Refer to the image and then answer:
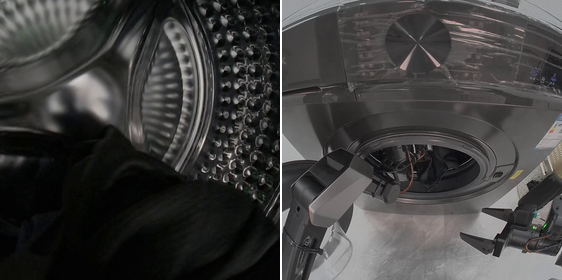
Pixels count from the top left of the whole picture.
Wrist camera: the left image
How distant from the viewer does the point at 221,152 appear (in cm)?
27.9

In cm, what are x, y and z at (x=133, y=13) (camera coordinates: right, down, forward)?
(0.3, -14.7, 12.7)

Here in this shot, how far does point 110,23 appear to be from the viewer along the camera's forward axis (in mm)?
118

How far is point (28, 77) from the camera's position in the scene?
9.5cm

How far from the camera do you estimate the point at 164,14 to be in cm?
16.3

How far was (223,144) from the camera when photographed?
0.28 meters

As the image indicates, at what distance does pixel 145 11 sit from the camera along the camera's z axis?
0.14 m

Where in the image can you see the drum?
(257, 63)

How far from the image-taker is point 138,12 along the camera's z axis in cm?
13.0

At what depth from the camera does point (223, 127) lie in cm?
28.1
